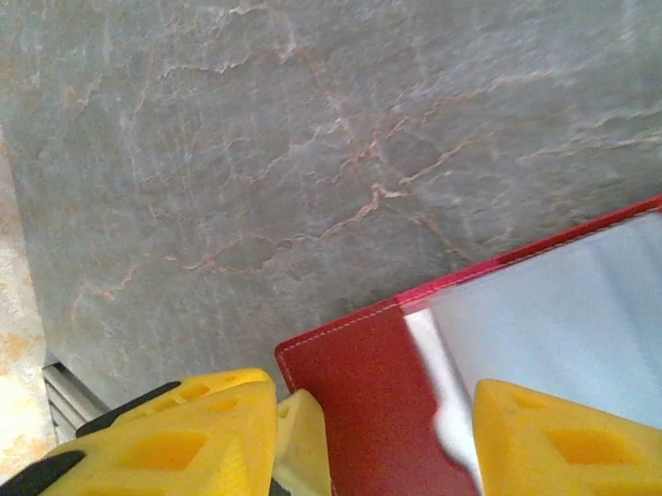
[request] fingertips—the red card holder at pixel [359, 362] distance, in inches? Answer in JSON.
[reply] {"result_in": 3}
